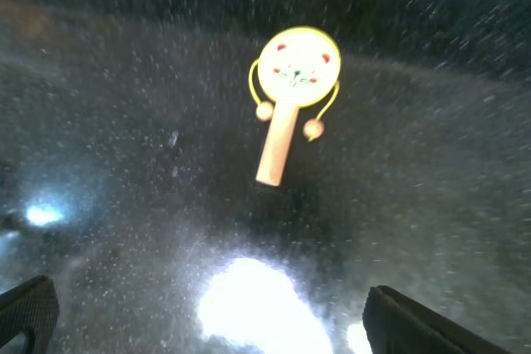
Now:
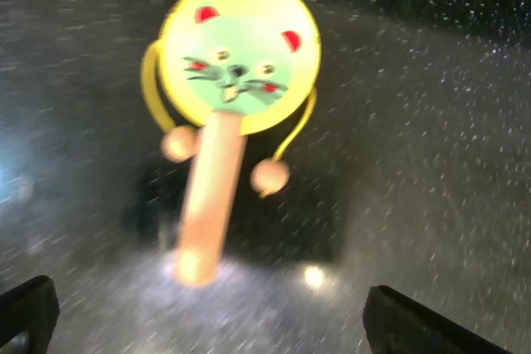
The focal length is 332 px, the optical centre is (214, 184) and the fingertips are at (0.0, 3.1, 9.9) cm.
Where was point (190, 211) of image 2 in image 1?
[268, 141]
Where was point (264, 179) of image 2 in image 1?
[310, 130]
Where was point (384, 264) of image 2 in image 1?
[389, 189]
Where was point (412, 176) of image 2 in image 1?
[401, 133]
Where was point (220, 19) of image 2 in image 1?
[289, 48]
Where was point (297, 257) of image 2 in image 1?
[331, 182]
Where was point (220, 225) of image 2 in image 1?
[284, 154]
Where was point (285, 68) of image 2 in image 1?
[322, 70]
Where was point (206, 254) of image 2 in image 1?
[275, 164]
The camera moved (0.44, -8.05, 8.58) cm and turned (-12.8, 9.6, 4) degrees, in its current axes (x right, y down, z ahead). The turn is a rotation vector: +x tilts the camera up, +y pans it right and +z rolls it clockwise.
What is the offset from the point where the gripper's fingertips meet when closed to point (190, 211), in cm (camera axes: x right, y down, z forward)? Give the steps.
In image 1: (268, 141)
Lens distortion: small
Corrected for the turn = (268, 141) rotated by (12.8, -9.6, -4) degrees = (207, 61)
Disparity in y = 61 - 211 = -150 px
Pixels from centre = 61 - 184 = -123 px
Depth = (focal length * move down - pixels from centre * move ahead) / disparity = (332 * (-8.05) - (-123) * 8.58) / (-150) = (-2672.6 - (-1055.34)) / (-150) = -1617.26 / (-150) = 10.8 cm
Right of the camera = (x - centre x) * depth / focal length = (190 - 214) * 10.8 / 332 = -0.8 cm
Down from the camera = (y - centre y) * depth / focal length = (211 - 184) * 10.8 / 332 = 0.9 cm
From the fingertips = (right, down, depth) - fingertips = (-0.8, 0.9, 10.8) - (0.0, 3.1, 9.9) = (-0.8, -2.2, 0.9) cm
Between the fingers? no
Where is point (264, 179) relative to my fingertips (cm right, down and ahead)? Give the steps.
In image 1: (310, 130)
Lens distortion: small
Corrected for the turn = (310, 130) rotated by (12.8, -9.6, -4) degrees = (249, 48)
Disparity in y = 48 - 179 = -131 px
Pixels from centre = 48 - 184 = -136 px
Depth = (focal length * move down - pixels from centre * move ahead) / disparity = (332 * (-8.05) - (-136) * 8.58) / (-131) = (-2672.6 - (-1166.88)) / (-131) = -1505.72 / (-131) = 11.5 cm
Right of the camera = (x - centre x) * depth / focal length = (264 - 214) * 11.5 / 332 = 1.7 cm
Down from the camera = (y - centre y) * depth / focal length = (179 - 184) * 11.5 / 332 = -0.2 cm
From the fingertips = (right, down, depth) - fingertips = (1.7, -0.2, 11.5) - (0.0, 3.1, 9.9) = (1.7, -3.3, 1.6) cm
Between the fingers? no
